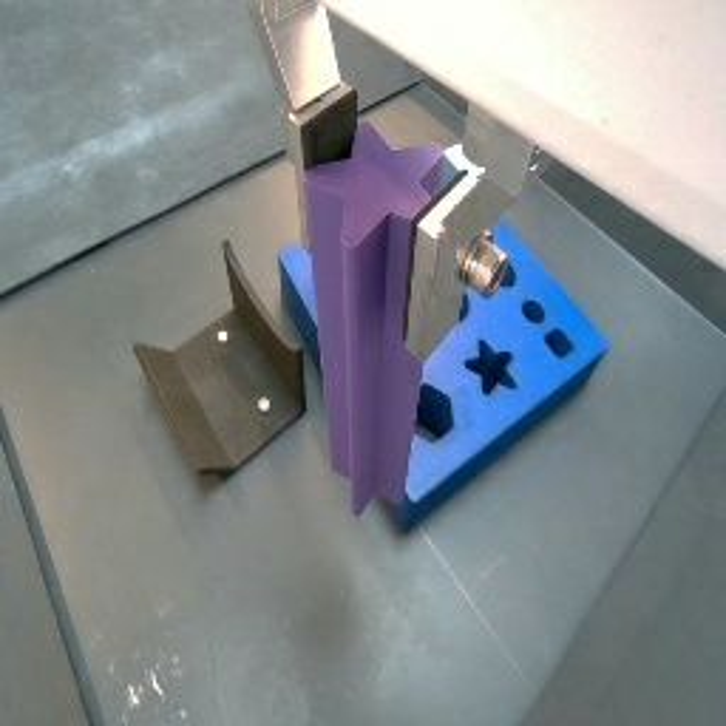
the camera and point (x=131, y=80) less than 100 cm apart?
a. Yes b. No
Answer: a. Yes
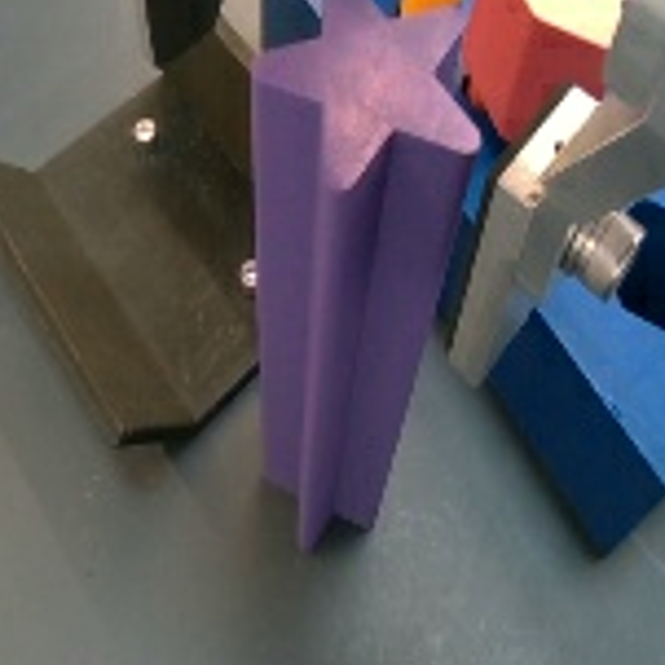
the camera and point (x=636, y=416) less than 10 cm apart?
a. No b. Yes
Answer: a. No
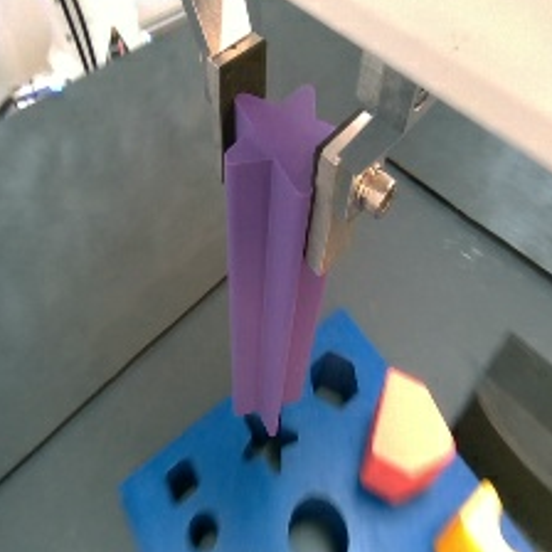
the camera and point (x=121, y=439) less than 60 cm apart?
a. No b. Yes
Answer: b. Yes
